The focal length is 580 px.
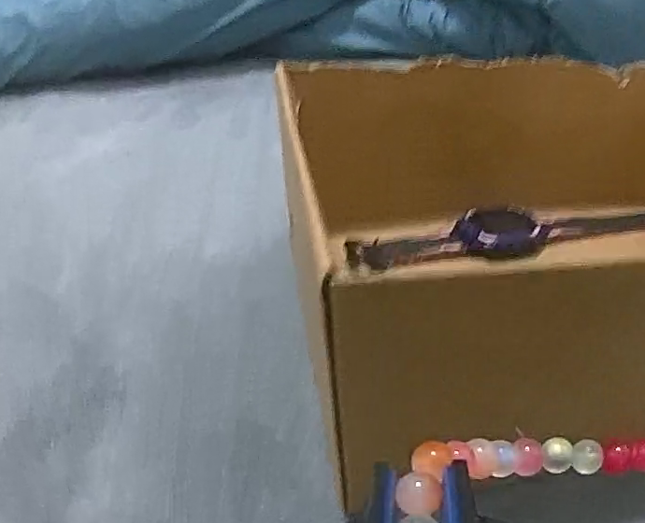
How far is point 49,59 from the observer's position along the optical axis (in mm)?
683

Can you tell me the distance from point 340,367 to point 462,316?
36mm

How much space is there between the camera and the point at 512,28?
2.117 ft

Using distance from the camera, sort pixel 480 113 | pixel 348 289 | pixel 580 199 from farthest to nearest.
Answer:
pixel 580 199 > pixel 480 113 > pixel 348 289

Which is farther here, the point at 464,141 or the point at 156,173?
the point at 156,173

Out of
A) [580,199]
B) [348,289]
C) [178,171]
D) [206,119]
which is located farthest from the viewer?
[206,119]

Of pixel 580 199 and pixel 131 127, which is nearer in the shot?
pixel 580 199

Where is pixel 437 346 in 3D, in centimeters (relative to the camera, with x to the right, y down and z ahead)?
(3.2, 2.3, 15.6)

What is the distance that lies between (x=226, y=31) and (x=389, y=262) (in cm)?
48.6

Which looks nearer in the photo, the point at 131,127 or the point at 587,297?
the point at 587,297

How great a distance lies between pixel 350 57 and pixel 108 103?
30.7cm

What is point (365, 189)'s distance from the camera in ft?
1.18

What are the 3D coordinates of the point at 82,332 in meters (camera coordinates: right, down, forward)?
(-0.138, 0.036, 0.308)

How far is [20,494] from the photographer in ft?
0.70

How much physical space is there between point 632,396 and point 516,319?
0.07 m

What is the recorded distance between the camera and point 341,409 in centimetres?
16.8

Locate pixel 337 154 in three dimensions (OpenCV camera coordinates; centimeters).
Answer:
(0.8, -6.5, 34.6)

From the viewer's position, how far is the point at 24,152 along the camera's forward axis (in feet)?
1.80

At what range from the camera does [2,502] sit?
0.21 meters

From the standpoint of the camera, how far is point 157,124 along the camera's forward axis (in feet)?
1.90

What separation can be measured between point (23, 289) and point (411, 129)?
0.886 feet

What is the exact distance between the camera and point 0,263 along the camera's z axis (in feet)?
1.23

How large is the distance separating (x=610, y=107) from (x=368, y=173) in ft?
0.56
